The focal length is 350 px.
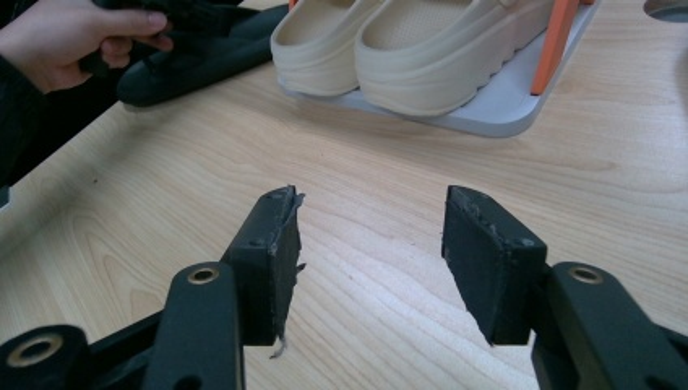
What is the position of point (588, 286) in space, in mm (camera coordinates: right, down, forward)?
(46, 17, 65)

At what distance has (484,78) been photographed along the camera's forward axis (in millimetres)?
241

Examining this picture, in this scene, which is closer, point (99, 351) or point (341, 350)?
point (99, 351)

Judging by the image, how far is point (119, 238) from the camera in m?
0.300

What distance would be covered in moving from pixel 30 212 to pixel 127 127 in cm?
13.5

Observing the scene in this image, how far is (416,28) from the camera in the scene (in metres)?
0.268

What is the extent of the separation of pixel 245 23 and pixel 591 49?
1.133ft

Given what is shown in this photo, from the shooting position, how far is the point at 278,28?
30.0 centimetres

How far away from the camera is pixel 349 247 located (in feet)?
0.715

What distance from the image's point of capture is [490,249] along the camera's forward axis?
78 mm

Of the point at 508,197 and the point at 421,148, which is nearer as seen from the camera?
the point at 508,197

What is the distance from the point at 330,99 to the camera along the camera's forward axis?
0.310 meters

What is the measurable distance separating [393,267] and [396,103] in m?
0.109

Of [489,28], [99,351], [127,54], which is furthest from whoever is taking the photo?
[127,54]

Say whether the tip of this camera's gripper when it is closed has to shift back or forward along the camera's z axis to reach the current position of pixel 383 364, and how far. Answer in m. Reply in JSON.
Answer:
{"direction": "forward", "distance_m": 0.058}

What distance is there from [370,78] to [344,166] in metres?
0.065

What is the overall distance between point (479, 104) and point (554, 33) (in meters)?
0.057

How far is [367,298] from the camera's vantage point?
19.4 centimetres

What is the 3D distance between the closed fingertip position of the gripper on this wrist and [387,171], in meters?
0.137

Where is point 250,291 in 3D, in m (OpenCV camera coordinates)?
(-0.020, 0.020, 0.075)

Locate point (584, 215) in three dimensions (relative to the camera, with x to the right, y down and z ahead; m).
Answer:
(0.126, 0.010, 0.182)

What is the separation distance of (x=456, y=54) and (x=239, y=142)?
0.203 meters

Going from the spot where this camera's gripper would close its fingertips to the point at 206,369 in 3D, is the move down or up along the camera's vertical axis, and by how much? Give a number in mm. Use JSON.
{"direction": "down", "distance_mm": 16}

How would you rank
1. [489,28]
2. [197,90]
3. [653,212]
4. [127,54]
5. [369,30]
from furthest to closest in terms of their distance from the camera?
[197,90], [127,54], [369,30], [489,28], [653,212]

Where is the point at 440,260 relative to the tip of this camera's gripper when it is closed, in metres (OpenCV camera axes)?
(0.045, 0.027, 0.081)

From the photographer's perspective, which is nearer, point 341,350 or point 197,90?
point 341,350

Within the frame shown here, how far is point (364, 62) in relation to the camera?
23.5 centimetres
